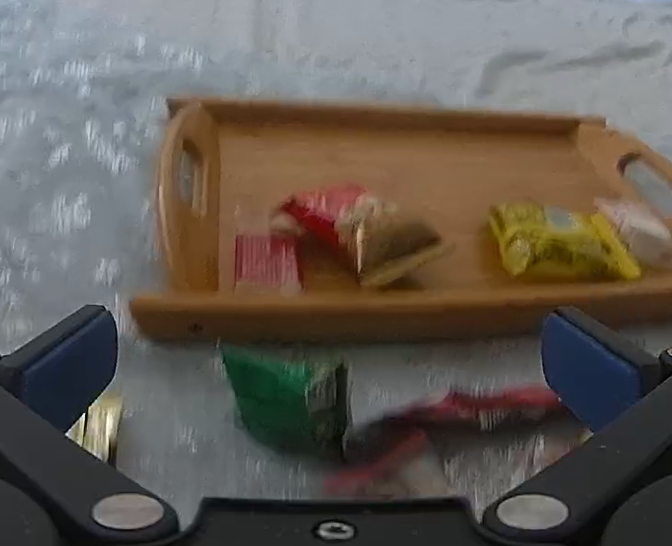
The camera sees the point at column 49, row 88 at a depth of 53.4cm.
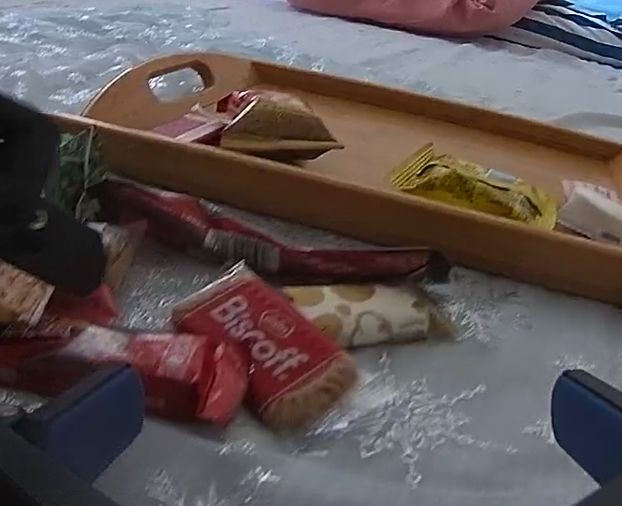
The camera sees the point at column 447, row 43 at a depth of 109.8cm.
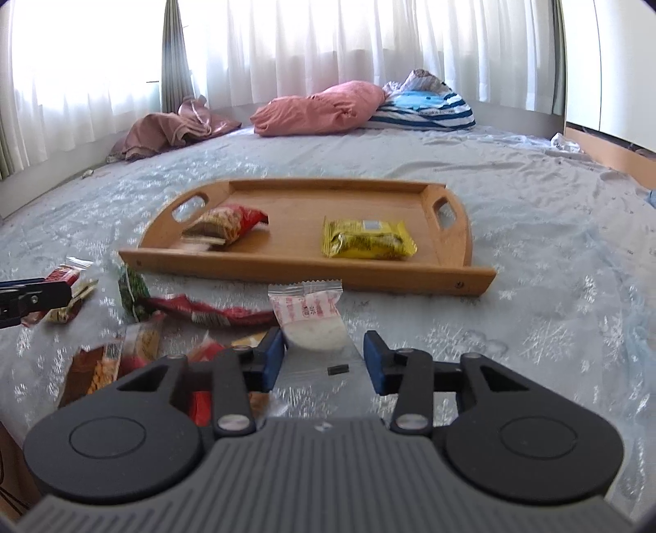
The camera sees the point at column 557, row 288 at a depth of 23.0cm.
